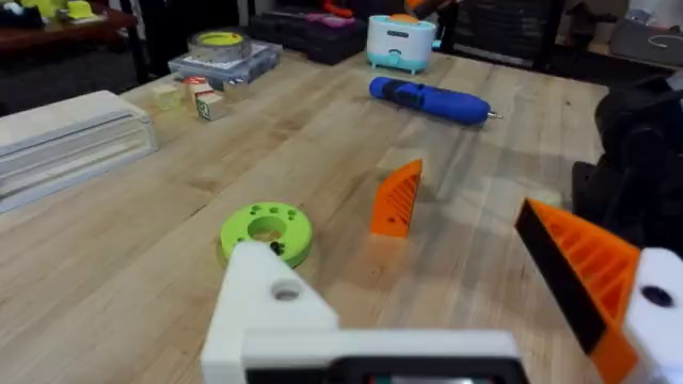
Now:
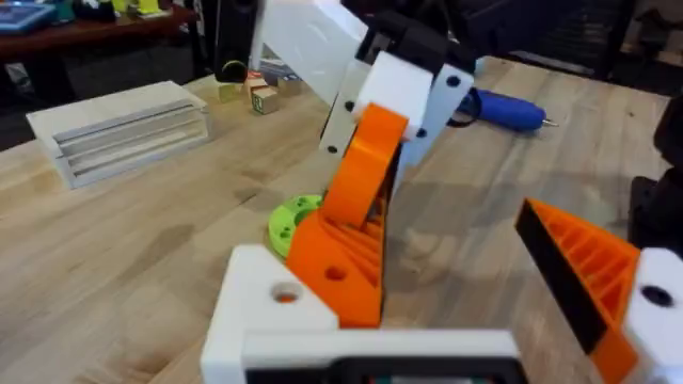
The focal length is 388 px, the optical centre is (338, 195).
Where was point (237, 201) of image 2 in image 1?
[186, 214]
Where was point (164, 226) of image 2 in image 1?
[107, 247]
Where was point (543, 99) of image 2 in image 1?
[487, 92]
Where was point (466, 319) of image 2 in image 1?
[427, 315]
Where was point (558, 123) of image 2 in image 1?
[502, 115]
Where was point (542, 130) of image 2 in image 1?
[488, 122]
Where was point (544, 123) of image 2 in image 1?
[489, 115]
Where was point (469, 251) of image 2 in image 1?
[425, 247]
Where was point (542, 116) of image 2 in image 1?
[487, 109]
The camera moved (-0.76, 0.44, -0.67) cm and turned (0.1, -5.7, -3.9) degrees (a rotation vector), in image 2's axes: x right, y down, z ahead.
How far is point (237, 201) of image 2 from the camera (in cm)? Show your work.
Same point in image 1: (186, 214)
Lens distortion: small
Without the rotation = (186, 214) rotated by (-0.1, 5.7, 3.9) degrees = (228, 205)
Shift in x = 228 - 237 = -9 px, too small to triangulate
Estimated depth: about 44.4 cm
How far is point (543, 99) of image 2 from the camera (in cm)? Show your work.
Same point in image 1: (487, 92)
Lens distortion: small
Without the rotation = (487, 92) rotated by (-0.1, 5.7, 3.9) degrees = (540, 100)
Shift in x = 540 - 543 = -3 px, too small to triangulate
Estimated depth: about 72.8 cm
